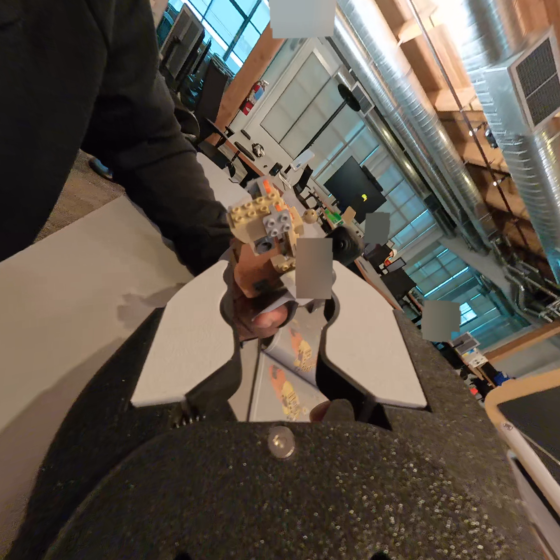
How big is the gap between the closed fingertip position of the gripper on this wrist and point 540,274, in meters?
7.284

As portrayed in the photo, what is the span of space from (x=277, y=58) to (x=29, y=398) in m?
6.646

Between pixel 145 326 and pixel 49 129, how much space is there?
22.8 centimetres

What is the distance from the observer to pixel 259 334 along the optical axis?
0.224 m

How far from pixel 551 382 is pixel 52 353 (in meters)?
0.726

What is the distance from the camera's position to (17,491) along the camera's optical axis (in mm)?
123

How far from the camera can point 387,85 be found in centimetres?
434.5

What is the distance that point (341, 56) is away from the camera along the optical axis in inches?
181.78

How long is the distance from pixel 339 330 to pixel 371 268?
3.551 metres

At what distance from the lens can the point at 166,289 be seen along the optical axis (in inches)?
11.14

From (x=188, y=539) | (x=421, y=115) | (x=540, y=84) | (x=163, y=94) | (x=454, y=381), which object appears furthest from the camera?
(x=421, y=115)

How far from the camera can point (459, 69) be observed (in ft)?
10.911

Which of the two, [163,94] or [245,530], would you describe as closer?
[245,530]

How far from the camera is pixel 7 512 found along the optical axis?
0.117 m

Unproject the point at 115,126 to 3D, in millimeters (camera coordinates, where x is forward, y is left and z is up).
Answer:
(279, 195, 183)

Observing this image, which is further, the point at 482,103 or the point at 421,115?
the point at 421,115

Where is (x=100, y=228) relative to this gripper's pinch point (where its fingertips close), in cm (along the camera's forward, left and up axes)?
(12.9, 20.8, 5.1)

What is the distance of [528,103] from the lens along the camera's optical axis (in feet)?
6.648

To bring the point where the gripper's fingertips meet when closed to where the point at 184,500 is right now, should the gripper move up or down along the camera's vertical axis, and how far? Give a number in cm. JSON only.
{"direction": "down", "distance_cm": 4.9}

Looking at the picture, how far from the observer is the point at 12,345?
0.518ft

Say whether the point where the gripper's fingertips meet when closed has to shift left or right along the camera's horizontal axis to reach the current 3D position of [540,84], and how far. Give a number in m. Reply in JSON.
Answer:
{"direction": "right", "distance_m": 2.165}

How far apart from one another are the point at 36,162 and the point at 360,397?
0.292 m

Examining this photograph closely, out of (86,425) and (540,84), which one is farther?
(540,84)

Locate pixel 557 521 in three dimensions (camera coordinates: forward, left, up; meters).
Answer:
(1.368, -1.616, -1.407)

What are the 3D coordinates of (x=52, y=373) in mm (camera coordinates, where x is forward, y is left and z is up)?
(163, 158, -65)

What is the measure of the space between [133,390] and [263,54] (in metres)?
3.187

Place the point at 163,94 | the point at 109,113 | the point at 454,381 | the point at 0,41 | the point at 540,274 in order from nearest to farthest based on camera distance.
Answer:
the point at 454,381
the point at 0,41
the point at 109,113
the point at 163,94
the point at 540,274
